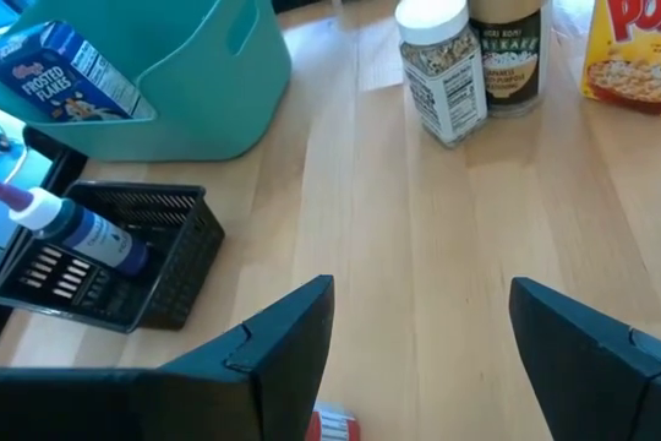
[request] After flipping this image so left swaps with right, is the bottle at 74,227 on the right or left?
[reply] right
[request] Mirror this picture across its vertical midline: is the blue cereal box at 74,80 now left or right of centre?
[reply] right
